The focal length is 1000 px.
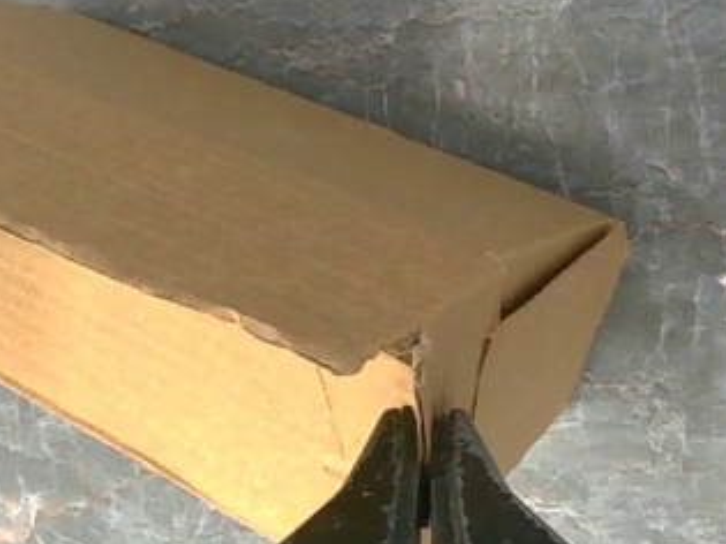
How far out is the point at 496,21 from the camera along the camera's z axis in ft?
0.81

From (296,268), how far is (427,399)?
0.088 ft

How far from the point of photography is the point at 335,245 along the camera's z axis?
0.15 metres

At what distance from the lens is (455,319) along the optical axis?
0.14 meters

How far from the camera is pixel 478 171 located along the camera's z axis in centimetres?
24.0

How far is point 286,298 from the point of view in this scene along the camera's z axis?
136 mm

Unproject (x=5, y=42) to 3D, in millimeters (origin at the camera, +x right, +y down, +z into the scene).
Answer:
(-80, -52, 234)

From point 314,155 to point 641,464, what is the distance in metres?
0.12

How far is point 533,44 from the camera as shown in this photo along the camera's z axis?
0.24m

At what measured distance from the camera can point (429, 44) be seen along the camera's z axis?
25.4 cm

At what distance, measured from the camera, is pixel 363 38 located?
10.34 inches

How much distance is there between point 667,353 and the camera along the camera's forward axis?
23.8cm

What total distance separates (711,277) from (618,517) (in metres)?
0.07

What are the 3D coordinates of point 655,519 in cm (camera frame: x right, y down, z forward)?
(7.4, 6.3, 24.5)

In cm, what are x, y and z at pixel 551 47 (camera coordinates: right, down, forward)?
(4.6, -5.4, 24.0)

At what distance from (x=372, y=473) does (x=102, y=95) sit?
0.394ft

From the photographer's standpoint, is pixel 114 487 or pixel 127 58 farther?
pixel 114 487

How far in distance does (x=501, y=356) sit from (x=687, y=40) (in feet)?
0.33

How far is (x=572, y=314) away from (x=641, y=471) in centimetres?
5.9
